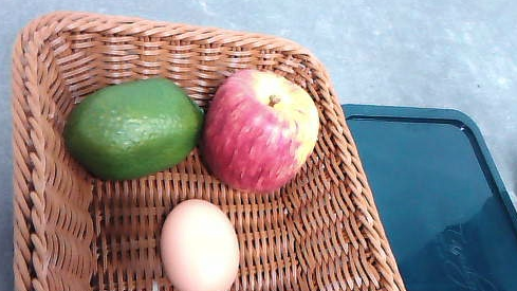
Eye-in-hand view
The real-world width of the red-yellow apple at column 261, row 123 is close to 6.6 centimeters.
